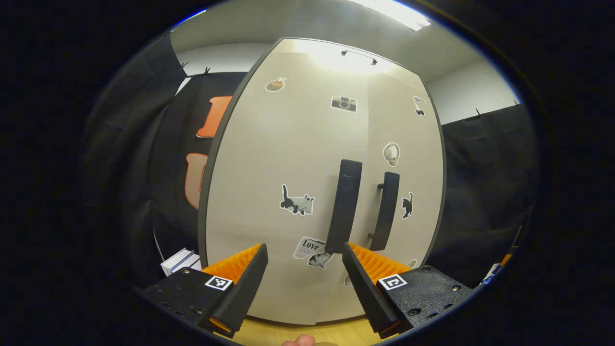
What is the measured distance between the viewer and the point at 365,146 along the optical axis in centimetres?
23.6

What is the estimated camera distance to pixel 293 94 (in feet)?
0.79

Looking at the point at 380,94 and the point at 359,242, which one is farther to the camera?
the point at 380,94

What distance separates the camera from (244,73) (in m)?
0.70

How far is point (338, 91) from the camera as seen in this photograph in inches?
9.86

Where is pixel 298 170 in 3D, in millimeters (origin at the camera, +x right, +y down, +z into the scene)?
(-12, -8, 221)

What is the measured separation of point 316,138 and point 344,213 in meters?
0.13

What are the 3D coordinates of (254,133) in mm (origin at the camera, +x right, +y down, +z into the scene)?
(-82, -75, 223)

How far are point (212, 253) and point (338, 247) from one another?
20.8cm

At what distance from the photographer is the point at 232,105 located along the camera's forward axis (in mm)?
229

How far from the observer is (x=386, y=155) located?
0.24 metres

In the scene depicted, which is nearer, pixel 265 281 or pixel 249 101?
pixel 265 281

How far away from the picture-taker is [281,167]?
0.720ft

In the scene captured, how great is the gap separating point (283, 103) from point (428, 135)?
33.3 cm

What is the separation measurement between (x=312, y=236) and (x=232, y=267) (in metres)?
0.14

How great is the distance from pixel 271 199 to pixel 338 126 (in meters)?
0.17

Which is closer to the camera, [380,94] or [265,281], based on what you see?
[265,281]

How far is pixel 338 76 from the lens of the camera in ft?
0.85

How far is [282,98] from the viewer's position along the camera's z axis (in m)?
0.24

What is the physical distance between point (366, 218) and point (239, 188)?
7.99 inches

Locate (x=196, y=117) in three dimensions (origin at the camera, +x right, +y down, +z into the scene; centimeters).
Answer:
(-59.7, -36.0, 61.3)
